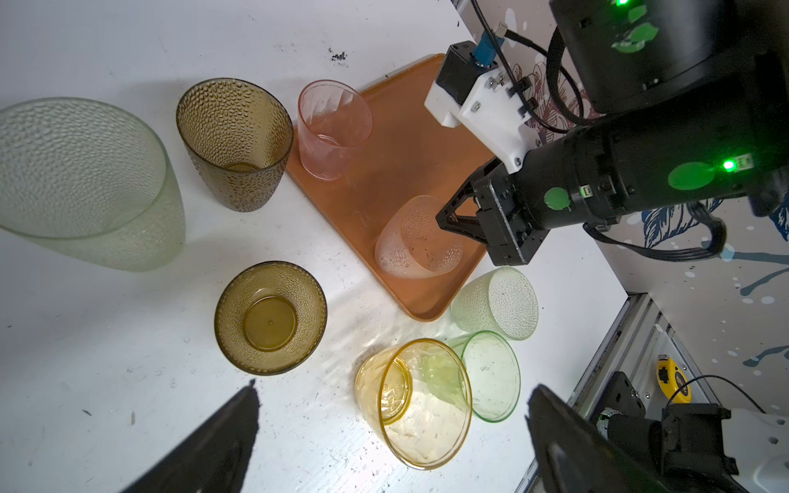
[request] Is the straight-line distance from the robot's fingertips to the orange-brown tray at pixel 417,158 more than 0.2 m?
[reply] yes
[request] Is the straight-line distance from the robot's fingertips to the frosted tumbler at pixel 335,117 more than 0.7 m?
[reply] no
